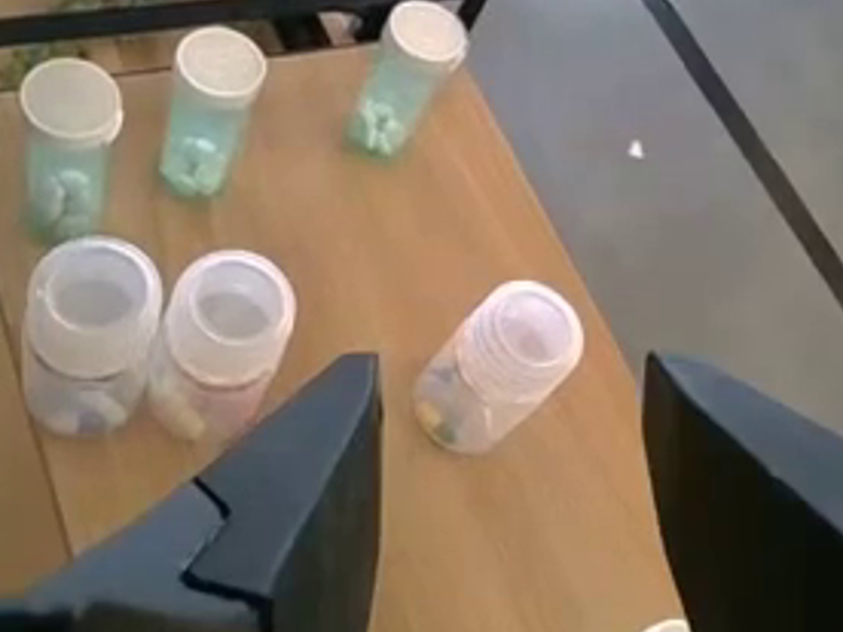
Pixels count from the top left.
Prompt: If the arm picks up the light blue bottle at (426, 41) and sets it down on the plastic cup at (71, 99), is its sideways motion in the image leftward?
Response: yes

Prompt: Keeping the plastic cup visible while masking the white bottle at (514, 352), from which side of the image should a card slide in: right or left?
Response: right

Prompt: Someone told to hand over the right one of the white bottle at (514, 352) and the white cap at (93, 285), as seen in this photo, gives the white bottle at (514, 352). Was that wrong?
Response: no

